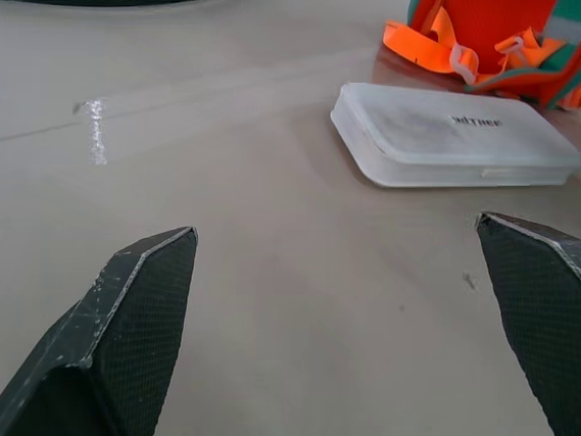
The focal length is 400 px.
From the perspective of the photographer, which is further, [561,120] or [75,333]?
[561,120]

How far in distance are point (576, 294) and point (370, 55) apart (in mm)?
421

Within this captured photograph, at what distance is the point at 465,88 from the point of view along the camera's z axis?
1.381ft

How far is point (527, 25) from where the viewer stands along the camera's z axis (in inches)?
14.71

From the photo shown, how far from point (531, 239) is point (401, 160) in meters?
0.172

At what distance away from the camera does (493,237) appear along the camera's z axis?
9.3 centimetres

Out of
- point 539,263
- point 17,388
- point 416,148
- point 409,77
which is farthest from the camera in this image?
point 409,77

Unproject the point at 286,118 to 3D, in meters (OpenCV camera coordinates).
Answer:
(-0.003, -0.074, 0.299)

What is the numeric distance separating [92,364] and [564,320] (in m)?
0.076

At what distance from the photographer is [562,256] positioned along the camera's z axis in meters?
0.069

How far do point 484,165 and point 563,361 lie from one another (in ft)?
0.740

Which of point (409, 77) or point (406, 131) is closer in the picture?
point (406, 131)

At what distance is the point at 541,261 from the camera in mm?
74

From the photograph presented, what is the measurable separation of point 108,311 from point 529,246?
7.8 centimetres

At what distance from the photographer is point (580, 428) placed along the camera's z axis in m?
0.063

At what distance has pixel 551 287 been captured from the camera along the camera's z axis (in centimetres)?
7.1

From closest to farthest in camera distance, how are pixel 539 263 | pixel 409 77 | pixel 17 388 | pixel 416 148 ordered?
pixel 17 388 → pixel 539 263 → pixel 416 148 → pixel 409 77

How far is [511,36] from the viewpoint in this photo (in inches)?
15.21

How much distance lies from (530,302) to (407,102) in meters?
0.249

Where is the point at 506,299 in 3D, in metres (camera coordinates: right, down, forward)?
(0.047, 0.018, 0.086)

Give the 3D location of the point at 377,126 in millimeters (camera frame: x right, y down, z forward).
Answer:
(57, -61, 263)

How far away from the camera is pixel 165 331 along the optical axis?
79 millimetres

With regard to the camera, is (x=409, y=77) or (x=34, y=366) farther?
(x=409, y=77)
